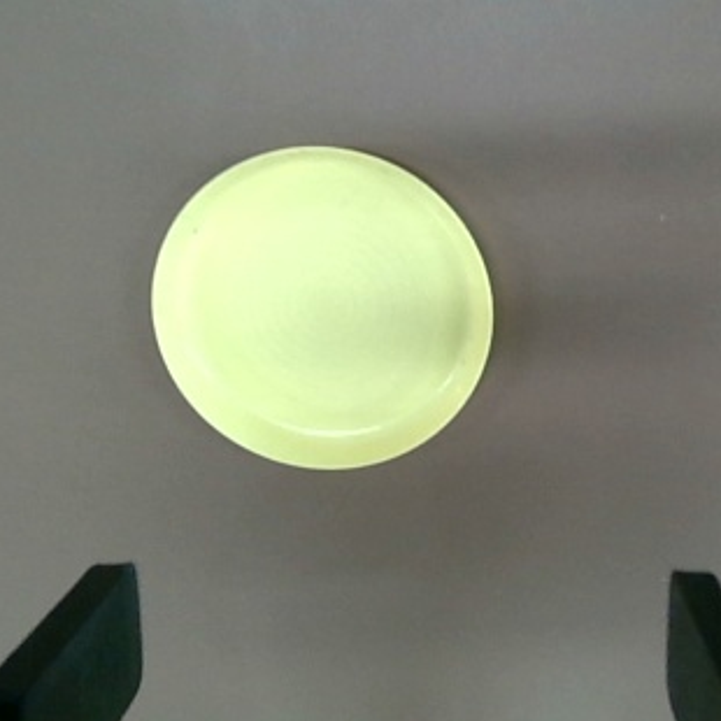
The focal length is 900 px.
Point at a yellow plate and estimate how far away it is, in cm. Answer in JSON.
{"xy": [322, 287], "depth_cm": 50.0}
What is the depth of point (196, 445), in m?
0.53
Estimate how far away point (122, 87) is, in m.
0.48
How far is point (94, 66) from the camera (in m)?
0.47
